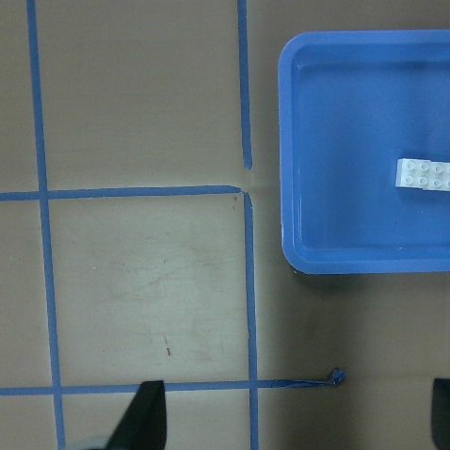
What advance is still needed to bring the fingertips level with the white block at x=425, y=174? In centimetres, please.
34.7

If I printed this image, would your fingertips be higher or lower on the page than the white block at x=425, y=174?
lower

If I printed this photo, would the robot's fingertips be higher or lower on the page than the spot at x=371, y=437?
higher

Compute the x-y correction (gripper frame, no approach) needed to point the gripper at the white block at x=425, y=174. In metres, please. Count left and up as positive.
-0.164, 0.079

